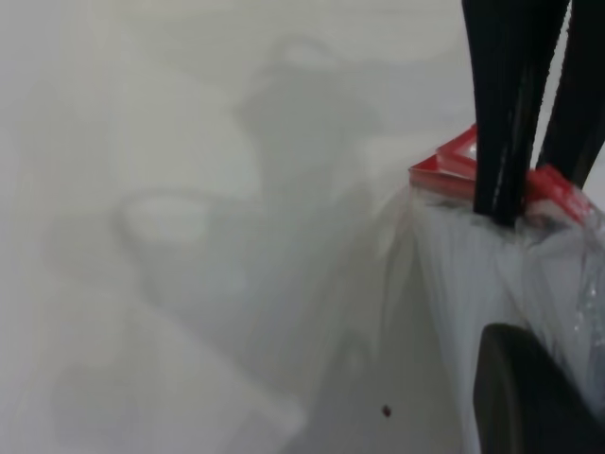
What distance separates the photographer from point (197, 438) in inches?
9.85

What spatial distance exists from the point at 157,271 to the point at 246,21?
9.24 inches

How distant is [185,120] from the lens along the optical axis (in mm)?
364

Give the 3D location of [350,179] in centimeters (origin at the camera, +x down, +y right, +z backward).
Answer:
(-3.5, 2.6, -36.5)

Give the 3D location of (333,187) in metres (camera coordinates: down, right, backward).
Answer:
(-0.029, 0.015, -0.358)

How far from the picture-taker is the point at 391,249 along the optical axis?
0.338m

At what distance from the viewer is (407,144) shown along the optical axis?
1.304 feet

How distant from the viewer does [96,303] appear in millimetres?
277

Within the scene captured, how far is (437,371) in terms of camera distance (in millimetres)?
296

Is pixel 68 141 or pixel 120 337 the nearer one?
pixel 120 337

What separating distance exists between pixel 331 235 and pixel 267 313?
6.6 centimetres

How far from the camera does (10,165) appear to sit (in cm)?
31.4

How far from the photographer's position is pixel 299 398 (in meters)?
0.272

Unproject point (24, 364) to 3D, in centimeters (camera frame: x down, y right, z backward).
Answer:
(5.7, -12.3, -25.3)

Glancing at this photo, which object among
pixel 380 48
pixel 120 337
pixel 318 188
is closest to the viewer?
pixel 120 337

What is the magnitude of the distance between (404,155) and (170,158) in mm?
153

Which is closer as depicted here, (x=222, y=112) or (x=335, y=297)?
(x=335, y=297)

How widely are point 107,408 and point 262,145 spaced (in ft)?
0.604

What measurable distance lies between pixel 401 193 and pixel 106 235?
0.586 feet

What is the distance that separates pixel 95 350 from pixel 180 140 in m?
0.143

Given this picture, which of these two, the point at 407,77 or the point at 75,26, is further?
the point at 407,77

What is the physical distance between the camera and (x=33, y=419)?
0.788 feet

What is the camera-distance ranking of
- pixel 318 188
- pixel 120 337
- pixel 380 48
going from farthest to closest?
1. pixel 380 48
2. pixel 318 188
3. pixel 120 337
